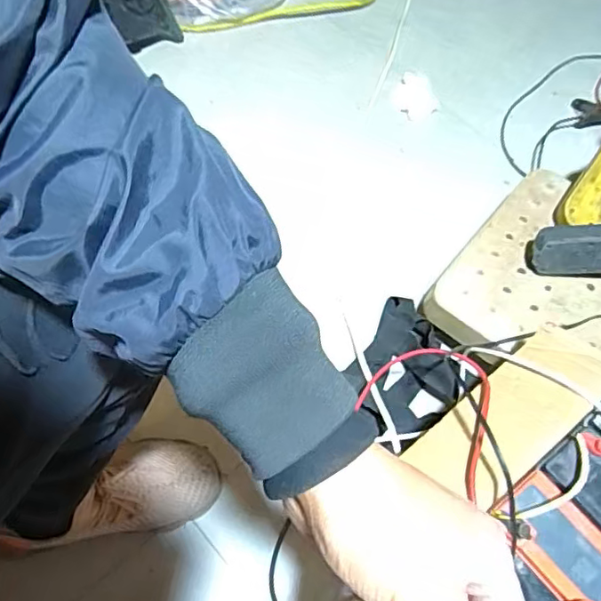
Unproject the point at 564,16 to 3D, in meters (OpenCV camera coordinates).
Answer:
(0.516, -0.551, 1.255)

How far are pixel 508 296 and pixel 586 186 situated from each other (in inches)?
7.27

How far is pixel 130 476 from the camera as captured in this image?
2.059 feet

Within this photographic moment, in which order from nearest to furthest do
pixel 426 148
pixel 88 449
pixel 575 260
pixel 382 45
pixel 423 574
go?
pixel 423 574 → pixel 88 449 → pixel 575 260 → pixel 426 148 → pixel 382 45

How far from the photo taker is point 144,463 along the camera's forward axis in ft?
2.13

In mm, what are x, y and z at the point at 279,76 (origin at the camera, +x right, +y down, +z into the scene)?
(-43, -403, 1109)

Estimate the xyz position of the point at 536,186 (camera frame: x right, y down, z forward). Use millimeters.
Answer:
(340, -159, 886)

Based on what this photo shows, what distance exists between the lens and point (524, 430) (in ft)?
1.92

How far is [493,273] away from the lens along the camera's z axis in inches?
31.41

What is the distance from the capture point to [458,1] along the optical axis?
1259mm

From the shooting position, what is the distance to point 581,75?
1.18m

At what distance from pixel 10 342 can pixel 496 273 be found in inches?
25.81

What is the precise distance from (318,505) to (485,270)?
62.7cm

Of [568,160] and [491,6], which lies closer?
[568,160]

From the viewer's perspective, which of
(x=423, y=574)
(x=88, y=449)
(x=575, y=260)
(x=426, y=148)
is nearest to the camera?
(x=423, y=574)

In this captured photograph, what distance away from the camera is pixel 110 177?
0.758 ft

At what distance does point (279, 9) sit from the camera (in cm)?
115.8

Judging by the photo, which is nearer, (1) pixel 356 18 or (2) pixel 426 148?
(2) pixel 426 148

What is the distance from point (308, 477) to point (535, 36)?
1.22 m

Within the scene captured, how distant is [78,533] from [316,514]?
462 mm

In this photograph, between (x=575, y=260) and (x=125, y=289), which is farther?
(x=575, y=260)

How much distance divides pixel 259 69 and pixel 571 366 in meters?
0.78

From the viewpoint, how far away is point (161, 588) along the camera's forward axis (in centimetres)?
63.5
